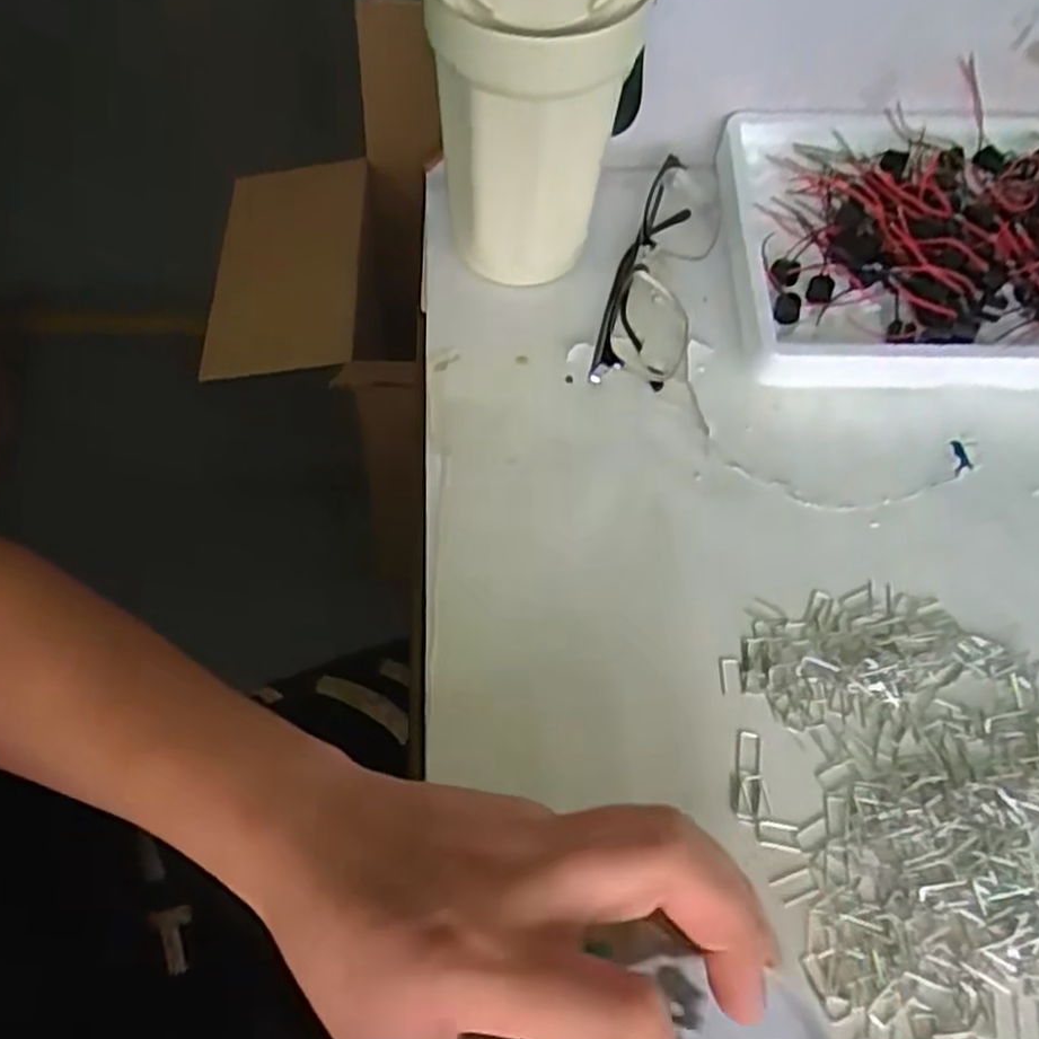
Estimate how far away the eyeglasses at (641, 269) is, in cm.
42.1
